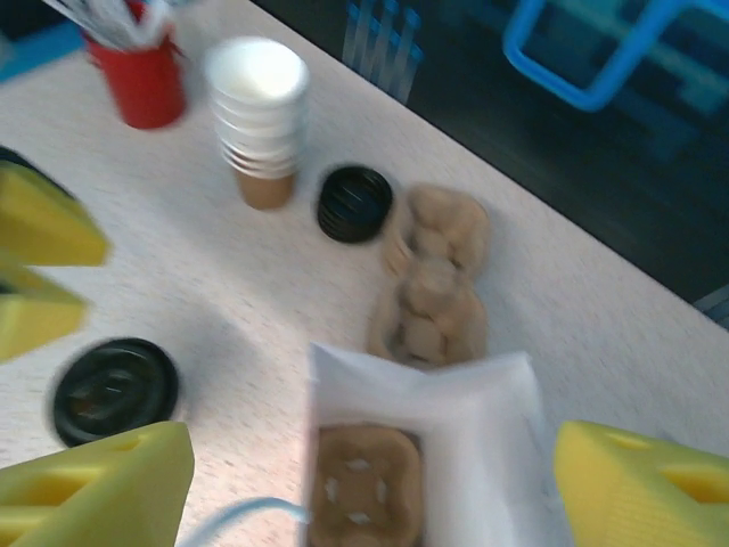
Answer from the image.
Question: After rotating the photo 90 degrees counterclockwise, is the black lid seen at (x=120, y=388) lower or higher than the brown pulp cup carrier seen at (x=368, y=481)?
Answer: lower

Question: In standard image coordinates, where y grows downward, which of the black lid or the brown pulp cup carrier has the smaller y value?
Answer: the black lid

Question: Seen from the wrist camera, should the robot steer its gripper left or right to retreat from the black lid?
Answer: right

